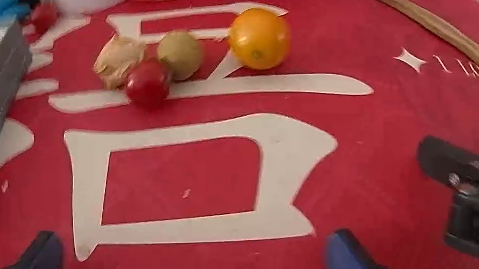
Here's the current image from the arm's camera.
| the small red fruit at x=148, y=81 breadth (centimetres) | 2.0 |
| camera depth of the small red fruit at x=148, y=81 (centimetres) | 14.5 |
